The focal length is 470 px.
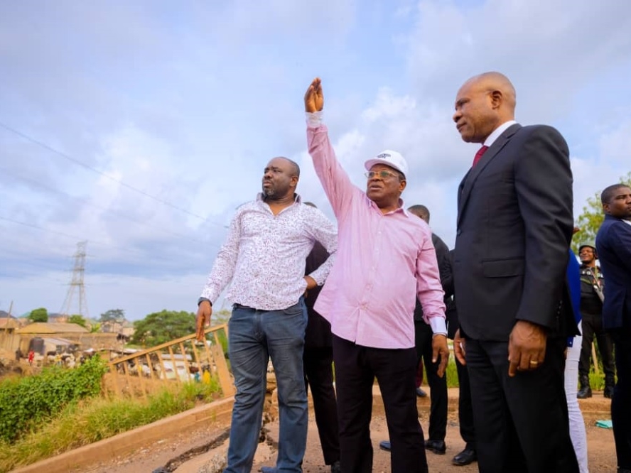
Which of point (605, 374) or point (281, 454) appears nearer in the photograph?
point (281, 454)

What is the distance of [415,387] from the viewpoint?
260cm

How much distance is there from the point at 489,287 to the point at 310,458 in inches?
110

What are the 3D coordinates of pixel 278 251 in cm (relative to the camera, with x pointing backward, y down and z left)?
(-330, 11, 26)

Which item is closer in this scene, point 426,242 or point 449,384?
point 426,242

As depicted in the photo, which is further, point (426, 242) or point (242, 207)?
point (242, 207)

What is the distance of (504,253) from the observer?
183cm

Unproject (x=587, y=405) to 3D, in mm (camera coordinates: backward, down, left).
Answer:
(-5253, 1927, -3090)

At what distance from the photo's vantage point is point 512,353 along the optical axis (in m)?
1.66

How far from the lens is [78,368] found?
29.2 feet

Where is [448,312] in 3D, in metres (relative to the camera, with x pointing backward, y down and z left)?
(-4.21, 0.68, -1.20)

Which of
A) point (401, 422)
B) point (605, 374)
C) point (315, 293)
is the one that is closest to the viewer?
point (401, 422)

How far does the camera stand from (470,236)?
77.3 inches

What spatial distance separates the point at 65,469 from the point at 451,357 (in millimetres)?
5400

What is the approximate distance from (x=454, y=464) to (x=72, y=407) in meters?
6.50

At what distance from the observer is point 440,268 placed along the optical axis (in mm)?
4255

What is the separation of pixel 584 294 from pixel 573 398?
4.05 metres

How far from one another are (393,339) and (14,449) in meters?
6.11

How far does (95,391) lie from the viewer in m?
8.71

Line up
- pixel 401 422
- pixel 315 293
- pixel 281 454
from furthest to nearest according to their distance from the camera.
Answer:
pixel 315 293
pixel 281 454
pixel 401 422

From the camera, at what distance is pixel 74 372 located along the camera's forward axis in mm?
8852

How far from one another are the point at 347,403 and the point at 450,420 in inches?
130

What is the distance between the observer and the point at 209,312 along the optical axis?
3.33 meters
